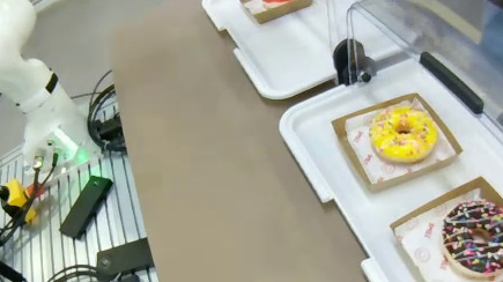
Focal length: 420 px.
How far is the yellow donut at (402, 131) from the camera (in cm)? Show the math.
True span ≈ 9.2 cm
Edge pixels: (370, 134), (436, 134)
Span in the image = 436 − 370 = 66 px
Distance from the camera = focal length × true span ÷ span in the image = 420 × 9.2 ÷ 66 = 58.5 cm
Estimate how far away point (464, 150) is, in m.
0.541
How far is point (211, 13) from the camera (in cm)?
85.4
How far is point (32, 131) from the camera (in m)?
0.855
